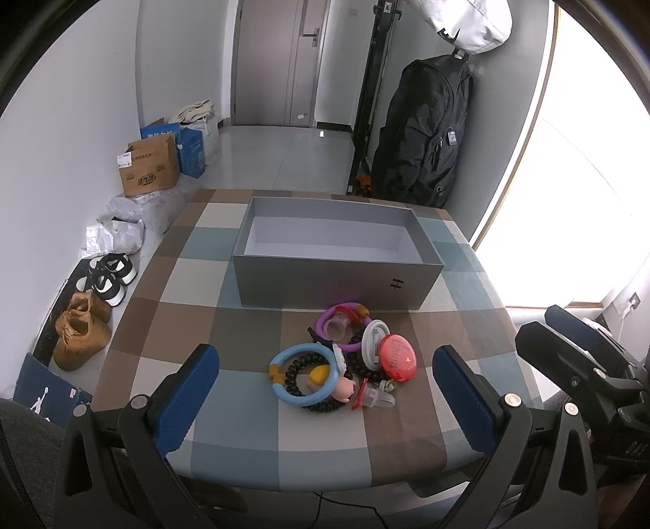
How much distance separates the camera from the spot at column 185, row 469? Tell me briefly.

It's about 0.116 m away.

please estimate depth for the spot at column 496, row 132
Tell me briefly.

Depth: 0.347 m.

Is the spot at column 514, row 236 at less than 1 m from the camera?

Yes

Which object lies further away from the lens, the spot at column 356, row 194 or the spot at column 484, row 218? Tell me briefly.

The spot at column 356, row 194, it's more distant.

Check whether the distance from the camera to the spot at column 192, row 305 exceeds 0.16 m.

Yes

How far away does the spot at column 199, row 287 sit from the point where this was shot? Tell me briefly.

The depth is 0.232 m.

Not the pixel distance, the real one: how far is the spot at column 496, row 132 from the spot at column 356, row 194? Tell me briefly.

Approximately 0.890 m.

Quick check: how far is the spot at column 484, row 218 from the spot at column 199, row 287? Tell me briefly.

It comes to 0.519 m.

